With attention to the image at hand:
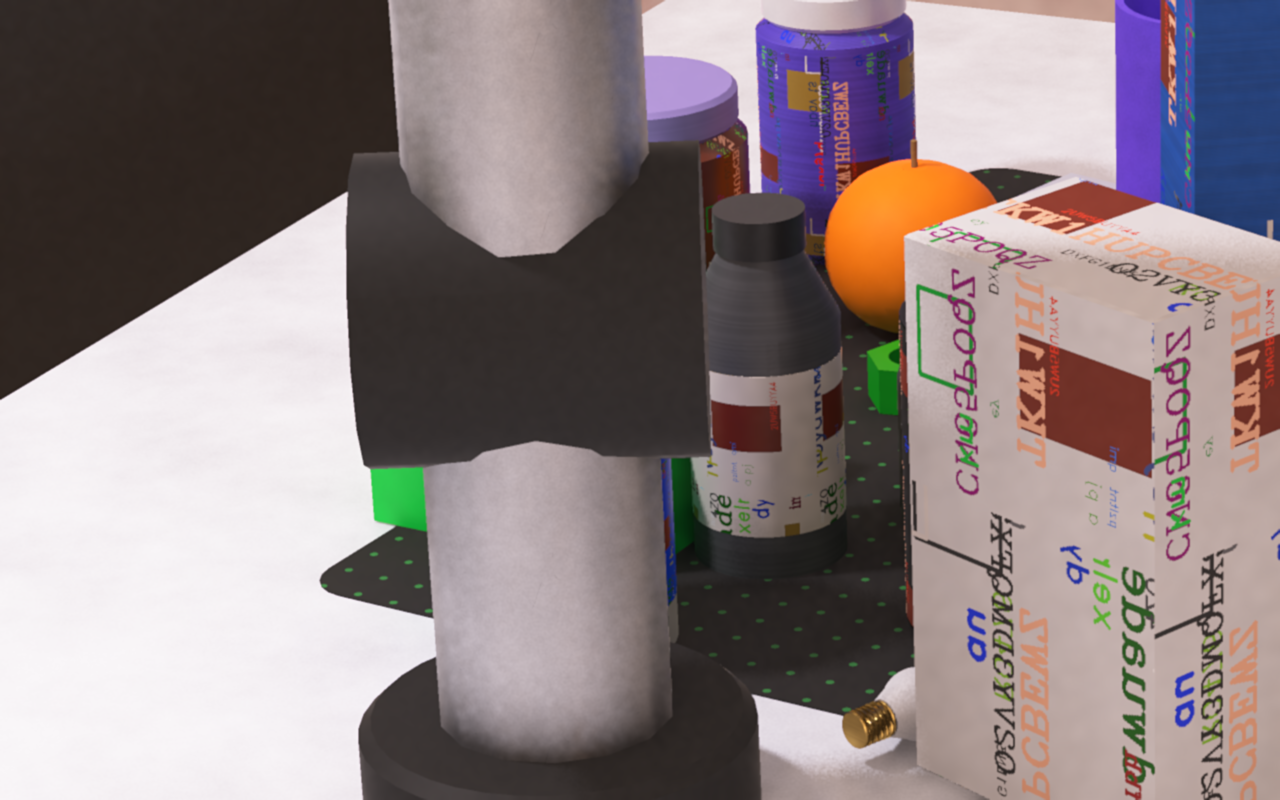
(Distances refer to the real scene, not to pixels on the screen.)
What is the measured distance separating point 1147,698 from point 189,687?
0.326 meters

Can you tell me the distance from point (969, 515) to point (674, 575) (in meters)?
0.159

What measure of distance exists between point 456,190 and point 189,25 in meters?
0.771

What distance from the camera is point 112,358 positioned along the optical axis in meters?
1.641

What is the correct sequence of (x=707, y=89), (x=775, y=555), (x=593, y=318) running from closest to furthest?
(x=593, y=318) < (x=775, y=555) < (x=707, y=89)

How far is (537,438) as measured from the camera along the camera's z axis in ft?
3.929

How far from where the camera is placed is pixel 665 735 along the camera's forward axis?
1.249 meters

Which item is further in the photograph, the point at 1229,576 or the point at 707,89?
the point at 707,89

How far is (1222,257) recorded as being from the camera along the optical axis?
3.958 ft

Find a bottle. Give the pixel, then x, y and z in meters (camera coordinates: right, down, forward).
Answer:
[770, 400], at (0.042, 0.000, 1.404)

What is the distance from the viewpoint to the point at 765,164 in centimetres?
169.5

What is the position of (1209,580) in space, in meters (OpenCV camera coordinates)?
(0.157, 0.050, 1.208)

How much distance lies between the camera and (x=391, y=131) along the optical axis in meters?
2.093

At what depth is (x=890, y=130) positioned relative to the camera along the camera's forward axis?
5.500 ft

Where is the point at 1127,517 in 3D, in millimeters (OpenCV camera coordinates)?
(133, 32, 1195)

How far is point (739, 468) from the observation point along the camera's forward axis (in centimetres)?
141.5

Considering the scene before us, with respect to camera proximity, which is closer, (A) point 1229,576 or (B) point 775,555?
(A) point 1229,576

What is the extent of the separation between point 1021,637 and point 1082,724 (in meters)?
0.031
